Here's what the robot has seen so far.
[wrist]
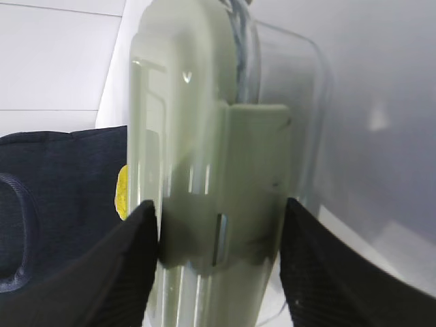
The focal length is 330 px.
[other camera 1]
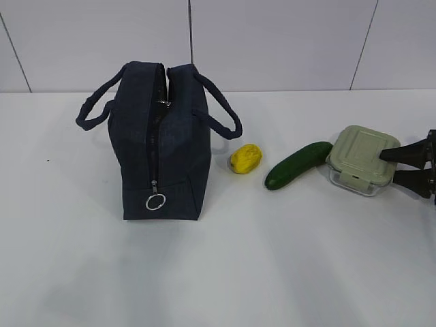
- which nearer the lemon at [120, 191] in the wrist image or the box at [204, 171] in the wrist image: The box
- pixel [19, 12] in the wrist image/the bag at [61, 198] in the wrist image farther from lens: Pixel [19, 12] in the wrist image
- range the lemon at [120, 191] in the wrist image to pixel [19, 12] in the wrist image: 32.6 centimeters
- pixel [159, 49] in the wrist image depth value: 10.8 centimeters
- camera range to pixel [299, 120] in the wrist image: 14.3 centimeters
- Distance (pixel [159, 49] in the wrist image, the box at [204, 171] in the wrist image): 4.4 centimeters
